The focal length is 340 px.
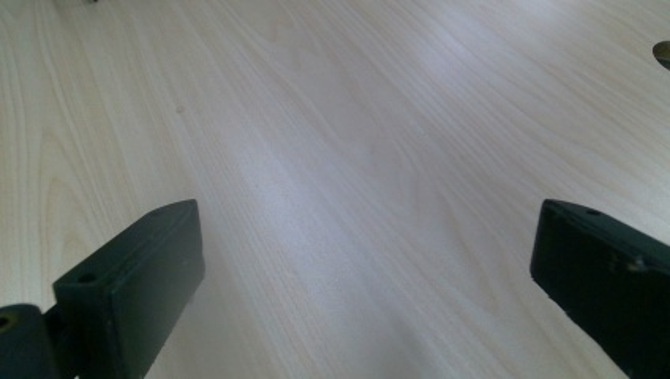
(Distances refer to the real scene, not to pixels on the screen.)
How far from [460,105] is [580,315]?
0.186m

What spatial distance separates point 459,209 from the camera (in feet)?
0.643

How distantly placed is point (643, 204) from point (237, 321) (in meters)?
0.238

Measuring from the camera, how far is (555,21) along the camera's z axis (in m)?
0.293

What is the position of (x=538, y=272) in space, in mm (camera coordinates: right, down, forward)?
(54, 22, 90)

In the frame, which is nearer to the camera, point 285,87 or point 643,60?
point 285,87

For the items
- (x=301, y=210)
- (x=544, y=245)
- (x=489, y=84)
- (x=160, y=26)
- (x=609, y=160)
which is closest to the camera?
(x=544, y=245)

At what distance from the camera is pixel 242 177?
0.202 m

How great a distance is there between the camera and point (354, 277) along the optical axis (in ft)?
0.569

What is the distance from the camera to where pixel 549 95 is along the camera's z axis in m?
0.246

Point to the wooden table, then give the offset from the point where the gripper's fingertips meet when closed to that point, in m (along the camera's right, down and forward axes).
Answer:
[356, 119], offset (0.006, -0.053, 0.116)

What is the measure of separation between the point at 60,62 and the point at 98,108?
0.201 feet

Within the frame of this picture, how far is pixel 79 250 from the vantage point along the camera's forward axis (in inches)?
6.92

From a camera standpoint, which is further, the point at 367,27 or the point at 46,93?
the point at 367,27

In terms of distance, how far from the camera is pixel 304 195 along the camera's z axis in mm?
197

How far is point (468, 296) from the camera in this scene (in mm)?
170

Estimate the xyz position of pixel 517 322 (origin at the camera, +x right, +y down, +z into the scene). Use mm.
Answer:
(88, 65, 164)
